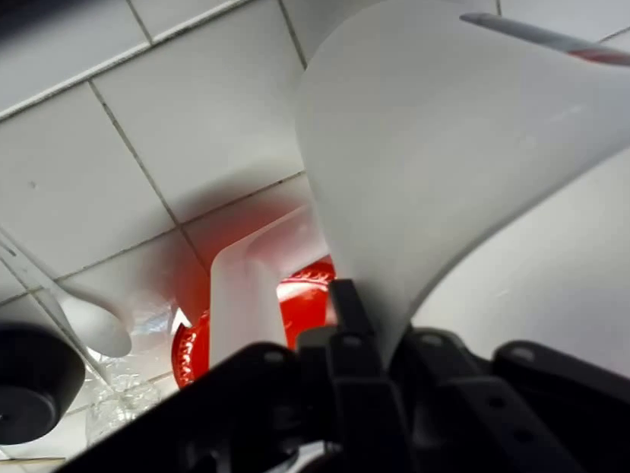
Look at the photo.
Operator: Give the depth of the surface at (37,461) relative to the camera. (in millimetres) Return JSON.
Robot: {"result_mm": 436}
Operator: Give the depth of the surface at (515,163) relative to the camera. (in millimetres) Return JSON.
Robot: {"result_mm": 134}
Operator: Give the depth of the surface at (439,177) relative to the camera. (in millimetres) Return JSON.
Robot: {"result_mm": 149}
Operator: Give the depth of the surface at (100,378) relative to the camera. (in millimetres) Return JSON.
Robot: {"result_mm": 404}
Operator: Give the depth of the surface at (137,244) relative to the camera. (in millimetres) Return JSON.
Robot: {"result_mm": 355}
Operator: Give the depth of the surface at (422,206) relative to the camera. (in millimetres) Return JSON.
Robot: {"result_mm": 148}
